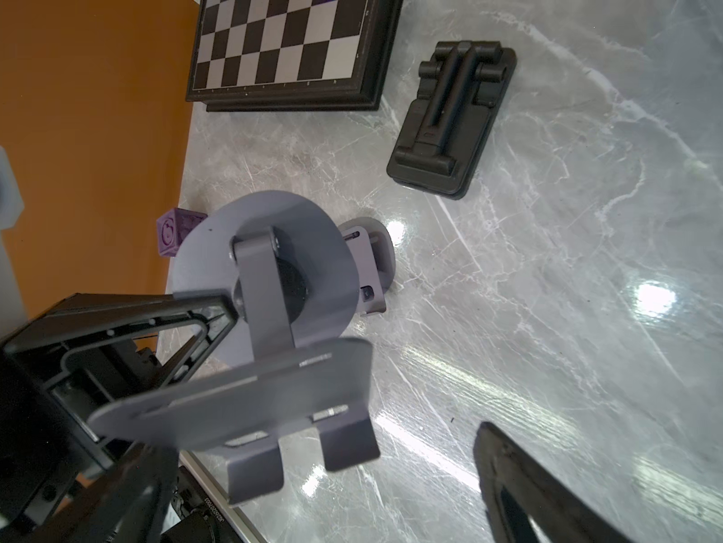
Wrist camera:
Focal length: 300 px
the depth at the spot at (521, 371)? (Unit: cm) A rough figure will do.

I'd say 26 cm.

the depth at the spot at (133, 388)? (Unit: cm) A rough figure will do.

I'd say 13 cm.

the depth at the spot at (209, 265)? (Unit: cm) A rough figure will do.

I'd say 13 cm.

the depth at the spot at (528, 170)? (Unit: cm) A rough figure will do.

I'd say 26 cm.

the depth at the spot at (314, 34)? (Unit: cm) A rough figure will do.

I'd say 31 cm.

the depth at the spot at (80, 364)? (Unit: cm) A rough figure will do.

I'd say 11 cm.

